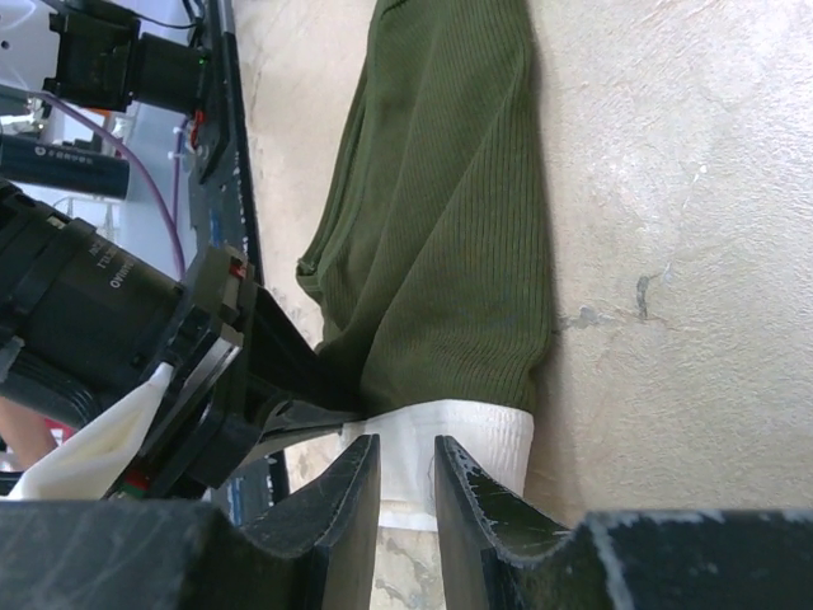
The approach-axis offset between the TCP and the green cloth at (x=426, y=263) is 0.080 metres.
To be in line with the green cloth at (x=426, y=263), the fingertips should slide 0.009 metres to the right.
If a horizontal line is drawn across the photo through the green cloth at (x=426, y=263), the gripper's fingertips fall below it.
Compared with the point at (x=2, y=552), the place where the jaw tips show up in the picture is higher.
